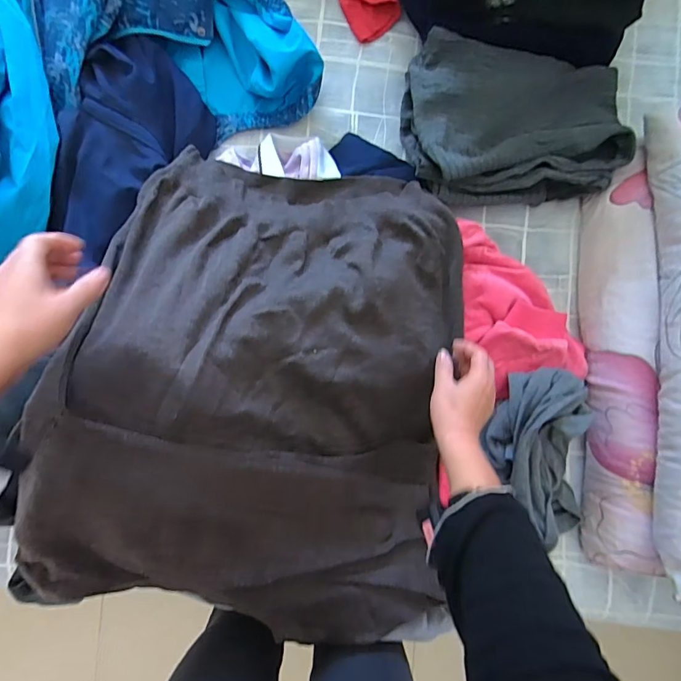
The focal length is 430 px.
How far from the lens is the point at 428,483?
58.3 centimetres

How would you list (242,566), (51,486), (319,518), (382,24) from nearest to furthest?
(51,486) → (242,566) → (319,518) → (382,24)

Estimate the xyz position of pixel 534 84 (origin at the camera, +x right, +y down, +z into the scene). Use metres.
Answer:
(0.275, -0.363, 0.611)

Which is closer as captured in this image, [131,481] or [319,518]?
[131,481]

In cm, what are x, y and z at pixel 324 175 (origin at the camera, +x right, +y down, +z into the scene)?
(-2.2, -22.4, 58.7)

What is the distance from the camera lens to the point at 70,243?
1.272 feet

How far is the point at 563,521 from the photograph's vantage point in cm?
61.6

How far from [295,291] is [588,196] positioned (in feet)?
1.556

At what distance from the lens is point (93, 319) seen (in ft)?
1.423

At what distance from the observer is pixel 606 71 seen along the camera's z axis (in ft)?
2.126

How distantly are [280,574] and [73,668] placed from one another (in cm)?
89.8

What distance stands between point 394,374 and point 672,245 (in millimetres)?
393

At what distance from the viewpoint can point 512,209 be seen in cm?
67.0

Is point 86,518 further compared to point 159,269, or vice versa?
point 159,269

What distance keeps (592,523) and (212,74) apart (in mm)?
851

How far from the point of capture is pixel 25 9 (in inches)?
20.77

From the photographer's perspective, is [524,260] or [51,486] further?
[524,260]

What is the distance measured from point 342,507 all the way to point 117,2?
699 mm

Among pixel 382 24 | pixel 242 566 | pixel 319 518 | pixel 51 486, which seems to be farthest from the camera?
pixel 382 24

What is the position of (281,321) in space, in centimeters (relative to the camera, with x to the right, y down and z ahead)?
(-6.7, -2.1, 49.0)

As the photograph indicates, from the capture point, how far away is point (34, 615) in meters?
1.021

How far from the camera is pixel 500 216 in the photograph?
0.677m

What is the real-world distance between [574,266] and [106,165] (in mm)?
673
